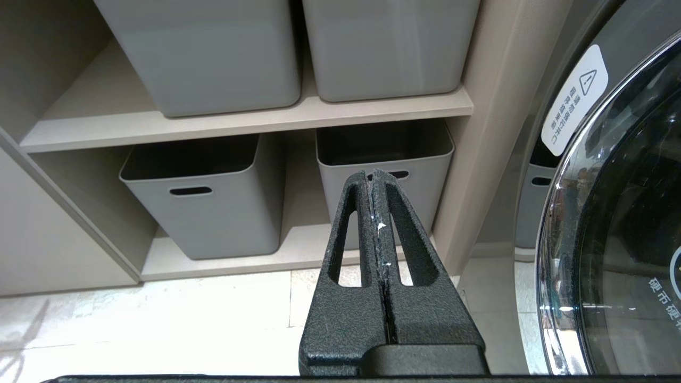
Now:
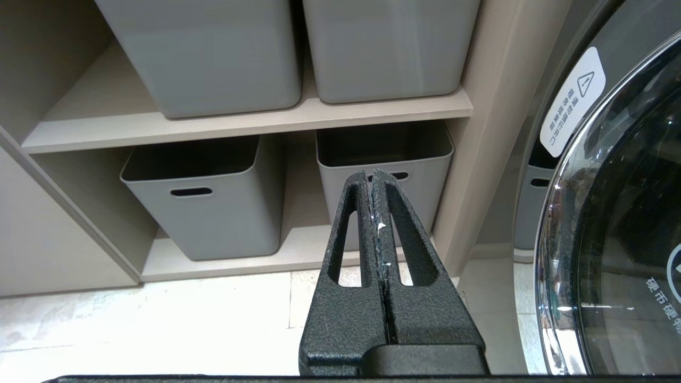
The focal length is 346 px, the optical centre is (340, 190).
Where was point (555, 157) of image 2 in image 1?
[557, 156]
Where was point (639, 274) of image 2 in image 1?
[641, 273]
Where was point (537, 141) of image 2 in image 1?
[538, 140]
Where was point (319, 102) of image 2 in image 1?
[319, 100]
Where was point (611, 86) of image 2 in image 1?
[614, 84]
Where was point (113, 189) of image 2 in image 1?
[112, 188]
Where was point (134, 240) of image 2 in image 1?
[134, 239]
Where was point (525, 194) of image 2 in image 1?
[527, 193]
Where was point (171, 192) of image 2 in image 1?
[170, 191]
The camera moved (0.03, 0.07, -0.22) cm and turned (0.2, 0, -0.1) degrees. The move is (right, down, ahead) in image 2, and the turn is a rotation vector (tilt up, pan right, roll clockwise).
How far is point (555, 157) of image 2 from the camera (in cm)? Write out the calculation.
Same point in image 1: (557, 156)
Lens distortion: small
Without the rotation = (557, 156) rotated by (-0.2, 0, 0.1) degrees = (557, 158)
Disparity in x = 557 - 555 = 2 px, too small to triangulate
Depth ≈ 33.7 cm
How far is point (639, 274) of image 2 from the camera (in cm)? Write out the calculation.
Same point in image 1: (641, 273)
Lens distortion: too large to triangulate
Depth ≈ 31.1 cm
